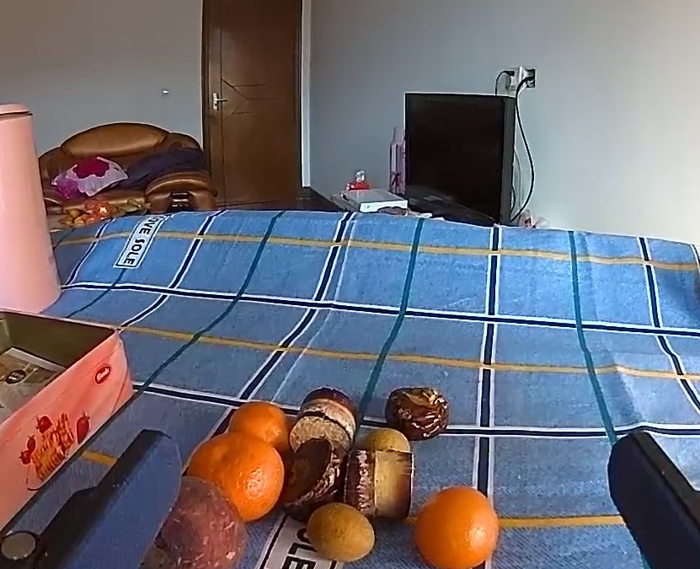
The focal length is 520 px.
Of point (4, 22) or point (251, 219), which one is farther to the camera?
point (4, 22)

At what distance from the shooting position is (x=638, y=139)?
49.85 inches

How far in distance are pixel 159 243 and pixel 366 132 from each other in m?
2.857

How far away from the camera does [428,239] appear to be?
0.508 metres

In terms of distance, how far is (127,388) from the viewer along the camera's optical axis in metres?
0.331

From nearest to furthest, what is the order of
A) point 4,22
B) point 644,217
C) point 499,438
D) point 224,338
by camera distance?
point 499,438 → point 224,338 → point 644,217 → point 4,22

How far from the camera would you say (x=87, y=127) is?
378.8cm

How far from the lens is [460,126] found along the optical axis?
1.844 m

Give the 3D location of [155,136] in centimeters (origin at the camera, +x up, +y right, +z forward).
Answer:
(115.0, -153.7, 374.3)

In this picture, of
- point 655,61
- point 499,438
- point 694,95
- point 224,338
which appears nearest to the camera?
point 499,438

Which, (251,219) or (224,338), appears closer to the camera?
(224,338)

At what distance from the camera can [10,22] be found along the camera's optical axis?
3242 mm

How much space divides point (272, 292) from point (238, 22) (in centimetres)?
430.7

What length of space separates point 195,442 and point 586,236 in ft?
1.349

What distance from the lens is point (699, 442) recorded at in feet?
0.843

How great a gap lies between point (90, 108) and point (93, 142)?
490 mm

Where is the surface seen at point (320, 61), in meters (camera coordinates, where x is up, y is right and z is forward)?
(1.841, -0.269, 4.022)

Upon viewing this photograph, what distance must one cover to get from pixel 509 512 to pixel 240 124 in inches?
177.71

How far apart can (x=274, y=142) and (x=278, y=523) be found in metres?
4.555

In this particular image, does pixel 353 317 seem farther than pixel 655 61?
No

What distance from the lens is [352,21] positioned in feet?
10.655

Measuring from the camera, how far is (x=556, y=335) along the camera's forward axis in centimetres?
41.0

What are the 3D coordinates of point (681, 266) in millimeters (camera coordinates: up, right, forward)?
(18, 330, 441)
